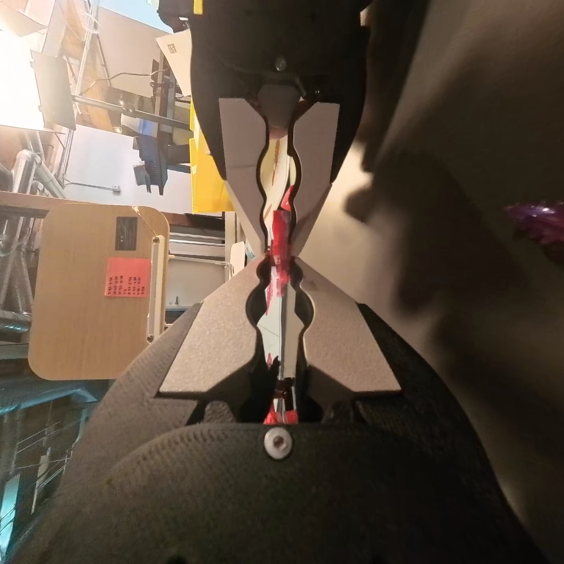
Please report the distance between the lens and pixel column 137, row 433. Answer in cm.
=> 5.5 cm
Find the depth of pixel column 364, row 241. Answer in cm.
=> 15.9 cm
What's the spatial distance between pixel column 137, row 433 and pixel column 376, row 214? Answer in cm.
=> 15.4 cm
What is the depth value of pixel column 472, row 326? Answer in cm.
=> 9.8 cm
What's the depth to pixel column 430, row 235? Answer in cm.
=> 11.6 cm
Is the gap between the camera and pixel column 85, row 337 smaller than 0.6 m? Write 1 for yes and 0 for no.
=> 1
